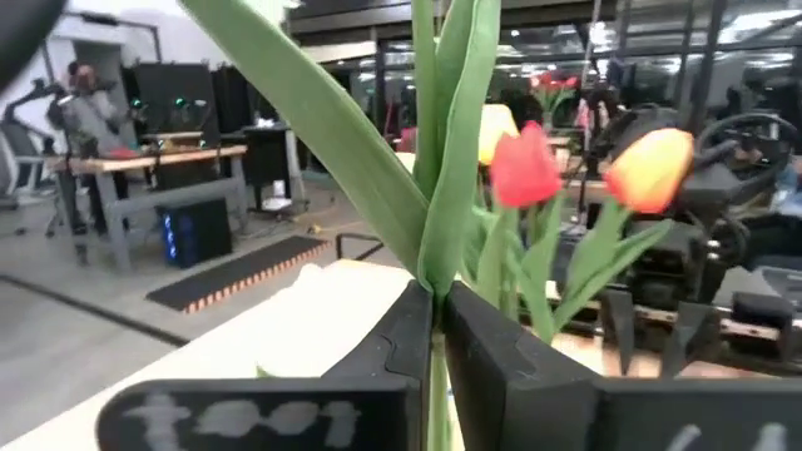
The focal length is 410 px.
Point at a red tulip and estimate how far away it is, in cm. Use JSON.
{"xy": [524, 171], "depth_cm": 21.9}
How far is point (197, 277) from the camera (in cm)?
286.2
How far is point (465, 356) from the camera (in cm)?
7.7
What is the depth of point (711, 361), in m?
0.355
